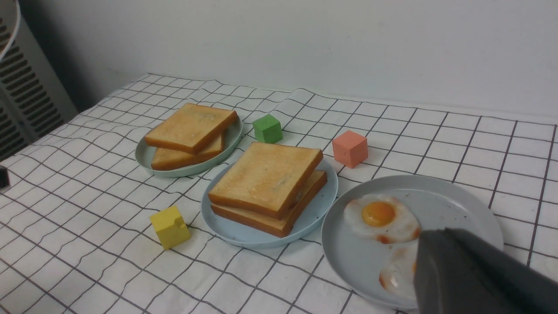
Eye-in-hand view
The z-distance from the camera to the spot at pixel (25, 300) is 49.1 cm.
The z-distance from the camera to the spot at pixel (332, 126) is 66.1 cm.
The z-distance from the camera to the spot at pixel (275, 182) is 50.3 cm.
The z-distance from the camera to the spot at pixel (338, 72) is 70.9 cm.
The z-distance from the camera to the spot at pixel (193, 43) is 86.6 cm.
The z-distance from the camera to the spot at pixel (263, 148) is 56.8 cm.
